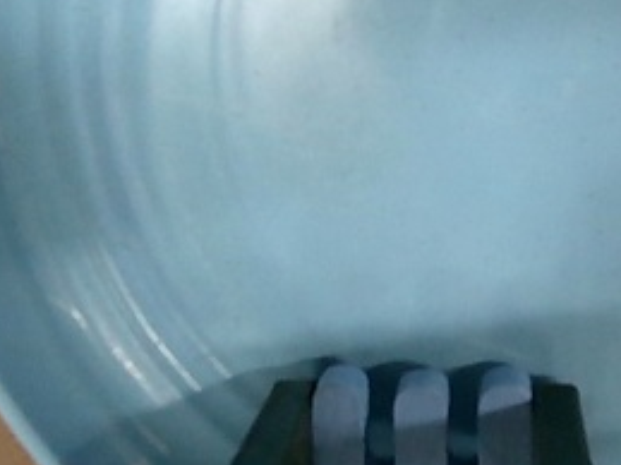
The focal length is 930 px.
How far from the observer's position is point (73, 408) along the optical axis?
0.161m

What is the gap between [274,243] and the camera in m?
0.162

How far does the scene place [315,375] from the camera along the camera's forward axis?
0.168 metres

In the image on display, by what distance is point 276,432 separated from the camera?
14.9cm

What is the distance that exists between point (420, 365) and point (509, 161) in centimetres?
3.8

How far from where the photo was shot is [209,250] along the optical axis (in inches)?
6.46

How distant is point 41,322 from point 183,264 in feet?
0.076

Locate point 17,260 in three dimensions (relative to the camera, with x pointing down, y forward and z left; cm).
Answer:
(0.4, 15.9, 4.5)

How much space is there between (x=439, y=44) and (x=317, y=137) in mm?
26

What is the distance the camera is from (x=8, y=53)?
0.152 metres

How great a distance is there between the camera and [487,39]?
5.60 inches

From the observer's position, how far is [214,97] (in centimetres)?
15.6

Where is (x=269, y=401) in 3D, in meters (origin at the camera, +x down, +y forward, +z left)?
(0.027, 0.161, 0.006)

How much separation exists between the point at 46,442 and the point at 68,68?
58 millimetres

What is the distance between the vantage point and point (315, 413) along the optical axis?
15.6 cm

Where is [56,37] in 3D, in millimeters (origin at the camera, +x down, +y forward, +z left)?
(-31, 154, 40)

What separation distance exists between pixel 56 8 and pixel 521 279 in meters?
0.086

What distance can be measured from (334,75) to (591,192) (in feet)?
0.150

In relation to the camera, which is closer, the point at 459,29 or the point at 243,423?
the point at 459,29

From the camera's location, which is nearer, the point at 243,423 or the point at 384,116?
the point at 384,116
